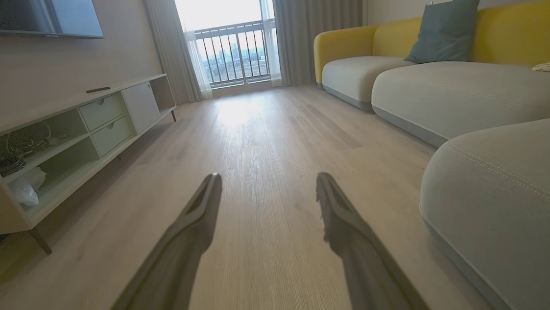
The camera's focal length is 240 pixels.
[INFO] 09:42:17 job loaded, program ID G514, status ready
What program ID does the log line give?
G514

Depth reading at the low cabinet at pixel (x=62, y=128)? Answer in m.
1.17 m

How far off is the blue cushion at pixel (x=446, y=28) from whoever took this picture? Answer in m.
1.50 m

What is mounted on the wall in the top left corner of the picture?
It's a flat-screen TV, only partly in view.

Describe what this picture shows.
A gripper points across the wood-look floor of a living room, with a low white cabinet on the left, a yellow and grey sofa on the right, and a bright window with curtains at the far end.

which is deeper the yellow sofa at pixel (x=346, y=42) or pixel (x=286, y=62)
pixel (x=286, y=62)

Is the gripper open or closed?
It's open.

